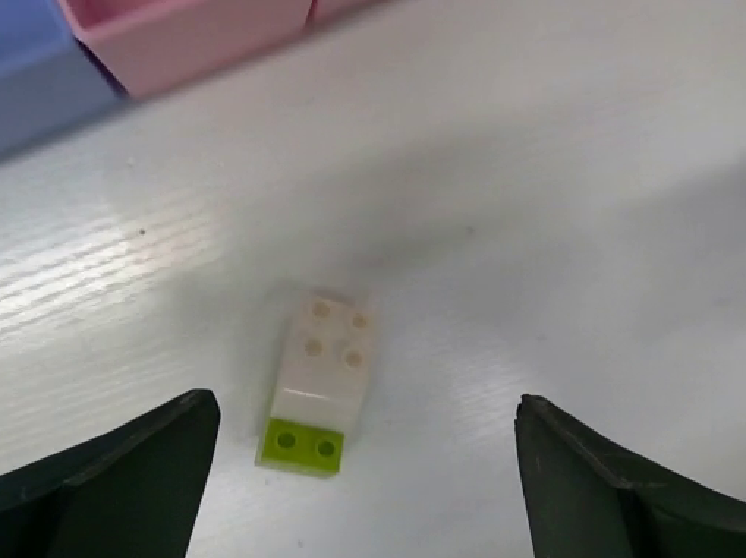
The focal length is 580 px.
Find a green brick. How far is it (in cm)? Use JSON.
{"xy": [299, 447], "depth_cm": 22.5}
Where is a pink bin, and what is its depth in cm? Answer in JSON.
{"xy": [159, 37], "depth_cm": 16.5}
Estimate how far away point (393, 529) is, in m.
0.27
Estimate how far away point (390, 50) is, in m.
0.23
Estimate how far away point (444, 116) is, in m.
0.24
